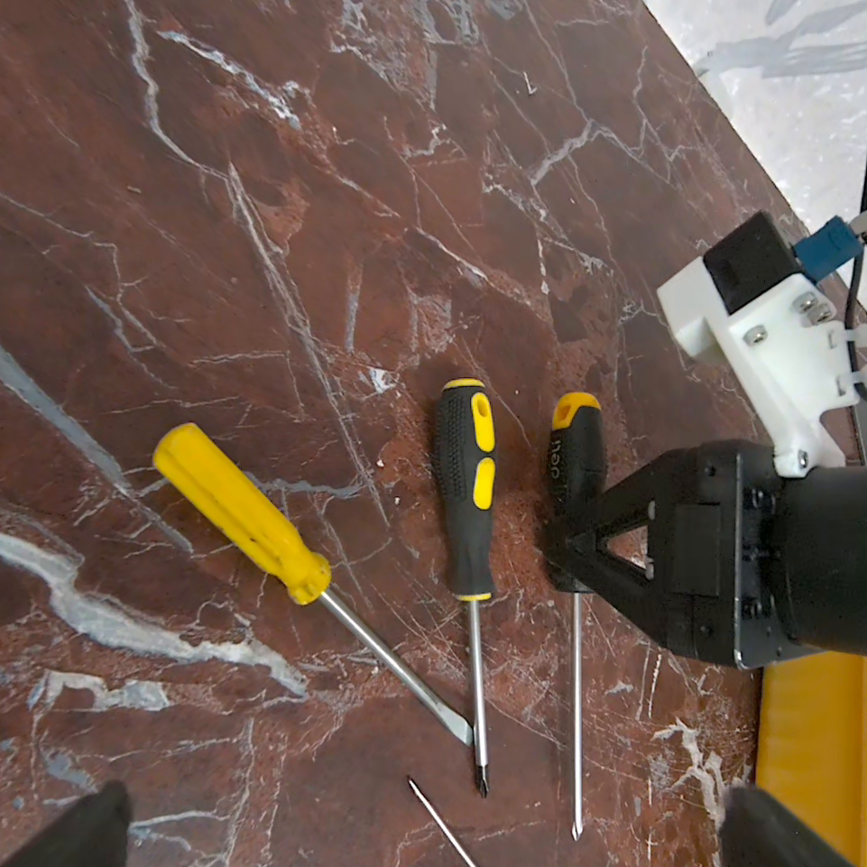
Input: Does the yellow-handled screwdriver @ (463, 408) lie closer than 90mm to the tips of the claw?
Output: no
